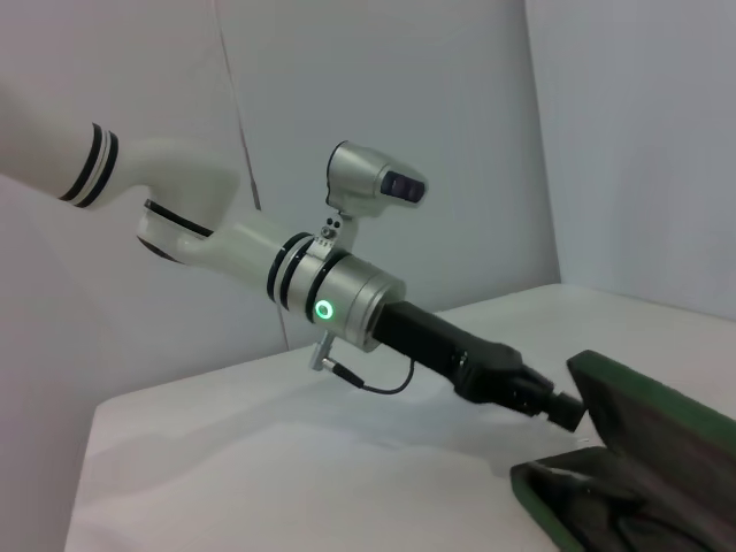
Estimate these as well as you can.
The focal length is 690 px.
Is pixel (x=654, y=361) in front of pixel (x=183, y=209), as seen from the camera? No.
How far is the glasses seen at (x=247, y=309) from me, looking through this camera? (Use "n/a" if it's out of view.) n/a
